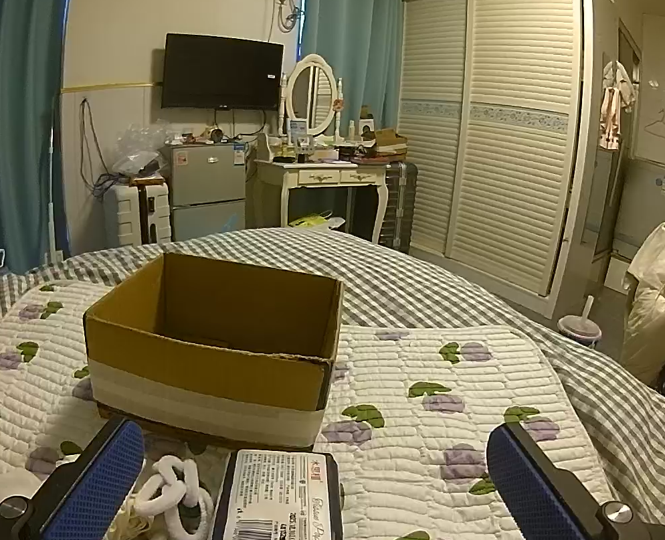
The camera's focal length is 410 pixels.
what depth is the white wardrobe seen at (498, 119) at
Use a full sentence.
The camera's distance to the white wardrobe seen at (498, 119) comes out to 2.26 metres.
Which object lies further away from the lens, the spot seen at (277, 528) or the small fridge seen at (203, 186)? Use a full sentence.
Comparing the spot seen at (277, 528) with the small fridge seen at (203, 186), the object at greater depth is the small fridge.
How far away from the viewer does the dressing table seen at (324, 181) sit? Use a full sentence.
The dressing table seen at (324, 181) appears at a camera distance of 2.31 metres.
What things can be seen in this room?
There is a bed with a floral quilt, an open cardboard box, a printed package, a white rope-like item, a wall-mounted TV, a small fridge, suitcases, a dressing table with a mirror, a white wardrobe and blue-green curtains.
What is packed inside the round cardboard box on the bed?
The cardboard box is rectangular rather than round, and no contents can be seen in it.
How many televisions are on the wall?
Just one.
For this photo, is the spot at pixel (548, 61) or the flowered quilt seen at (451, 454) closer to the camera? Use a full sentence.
Depth-wise, of the spot at pixel (548, 61) and the flowered quilt seen at (451, 454), the nearer is the flowered quilt seen at (451, 454).
